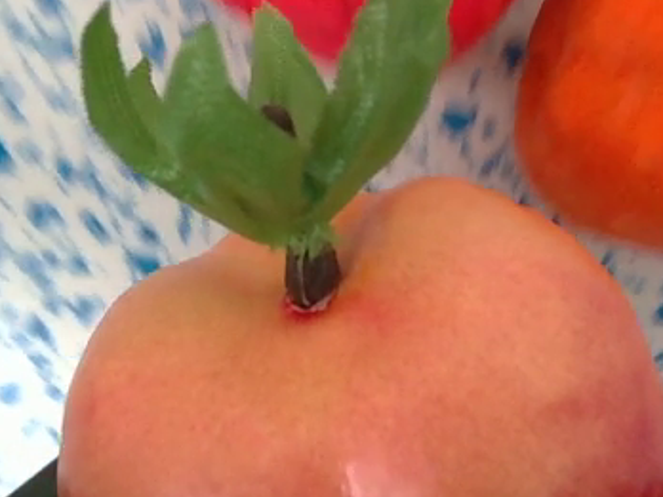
<question>How much extra depth does the surface at (462,162) have over the surface at (482,357)? Use centimetres. Return JSON.</question>
<answer>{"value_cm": 8.8}</answer>
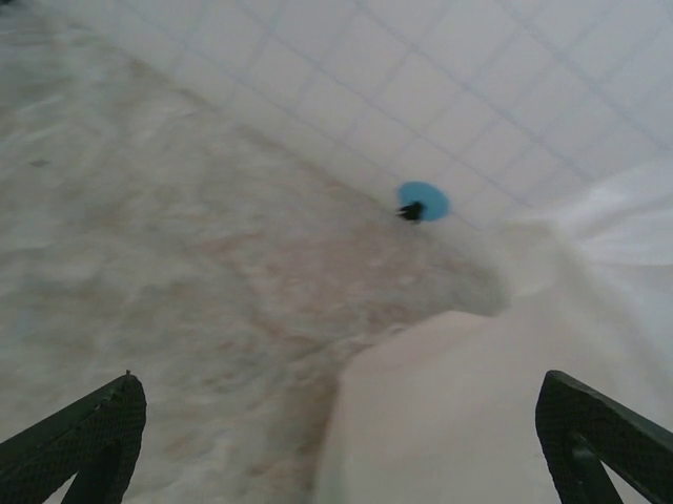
<question>How much extra depth does the surface at (414,214) have over the surface at (126,112)? Use centimetres. Return JSON.</question>
<answer>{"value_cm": 21.5}</answer>
